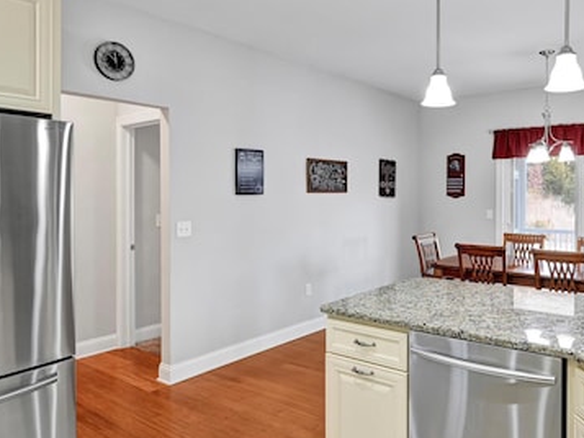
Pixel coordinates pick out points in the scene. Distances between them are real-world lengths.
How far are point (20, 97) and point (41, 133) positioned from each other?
19 centimetres

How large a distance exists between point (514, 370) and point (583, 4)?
257cm

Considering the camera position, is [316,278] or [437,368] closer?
[437,368]

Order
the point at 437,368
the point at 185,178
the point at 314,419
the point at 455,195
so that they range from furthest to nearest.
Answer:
1. the point at 455,195
2. the point at 185,178
3. the point at 314,419
4. the point at 437,368

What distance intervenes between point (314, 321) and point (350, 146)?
1.92 meters

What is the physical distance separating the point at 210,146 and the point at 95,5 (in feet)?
4.01

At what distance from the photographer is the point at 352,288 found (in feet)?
18.0

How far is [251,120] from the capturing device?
169 inches

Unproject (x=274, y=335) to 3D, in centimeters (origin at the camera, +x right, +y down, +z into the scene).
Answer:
(-13, 106, 457)

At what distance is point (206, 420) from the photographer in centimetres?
322

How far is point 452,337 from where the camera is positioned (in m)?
1.81

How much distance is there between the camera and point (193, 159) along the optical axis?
3.90 metres

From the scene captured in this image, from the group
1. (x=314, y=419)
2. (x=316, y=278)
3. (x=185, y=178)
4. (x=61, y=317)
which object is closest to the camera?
(x=61, y=317)

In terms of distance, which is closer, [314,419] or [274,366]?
[314,419]

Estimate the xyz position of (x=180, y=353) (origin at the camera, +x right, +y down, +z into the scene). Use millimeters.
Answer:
(-795, 1003, 3873)

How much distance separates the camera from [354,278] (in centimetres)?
549

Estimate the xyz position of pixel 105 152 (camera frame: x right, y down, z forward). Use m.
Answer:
(-1.63, -0.61, 4.68)

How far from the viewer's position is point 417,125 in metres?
6.35

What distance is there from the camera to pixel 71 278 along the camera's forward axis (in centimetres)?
252

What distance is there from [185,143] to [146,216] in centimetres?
122

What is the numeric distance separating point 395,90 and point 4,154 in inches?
174

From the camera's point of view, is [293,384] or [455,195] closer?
[293,384]

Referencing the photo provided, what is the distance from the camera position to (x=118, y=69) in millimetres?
3421
